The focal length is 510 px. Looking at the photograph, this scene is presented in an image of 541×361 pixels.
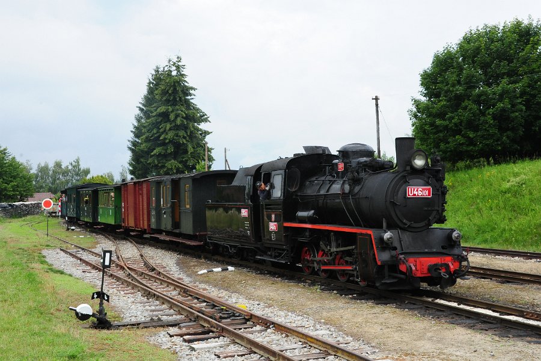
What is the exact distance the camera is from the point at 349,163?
1080 cm

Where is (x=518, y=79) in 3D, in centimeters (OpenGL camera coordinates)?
(1281, 520, -2619)

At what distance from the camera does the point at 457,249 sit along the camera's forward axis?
31.9 ft

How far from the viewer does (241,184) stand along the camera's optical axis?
1484cm

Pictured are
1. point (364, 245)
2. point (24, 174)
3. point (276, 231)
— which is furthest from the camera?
point (24, 174)

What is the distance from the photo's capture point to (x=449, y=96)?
2748cm

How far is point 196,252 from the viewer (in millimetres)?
18312

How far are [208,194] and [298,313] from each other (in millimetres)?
9985

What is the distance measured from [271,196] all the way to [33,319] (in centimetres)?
664

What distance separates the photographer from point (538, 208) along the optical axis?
1920cm

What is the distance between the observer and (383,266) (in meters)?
9.42

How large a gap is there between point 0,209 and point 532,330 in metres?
52.0

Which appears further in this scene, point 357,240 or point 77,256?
point 77,256

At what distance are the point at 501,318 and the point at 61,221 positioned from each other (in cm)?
4502

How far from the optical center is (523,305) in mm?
8688

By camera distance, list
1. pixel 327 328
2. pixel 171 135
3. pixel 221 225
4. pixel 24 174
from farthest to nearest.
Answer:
pixel 24 174
pixel 171 135
pixel 221 225
pixel 327 328

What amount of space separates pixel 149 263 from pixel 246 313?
7.84m

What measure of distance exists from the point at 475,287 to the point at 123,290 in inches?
296

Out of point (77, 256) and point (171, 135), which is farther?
point (171, 135)

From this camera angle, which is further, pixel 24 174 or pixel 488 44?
pixel 24 174

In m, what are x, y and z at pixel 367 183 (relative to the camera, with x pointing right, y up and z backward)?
(1.92, -0.07, -10.00)

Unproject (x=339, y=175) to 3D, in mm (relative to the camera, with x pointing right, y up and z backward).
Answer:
(1545, 100, -11273)

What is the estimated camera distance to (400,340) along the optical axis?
22.1 feet
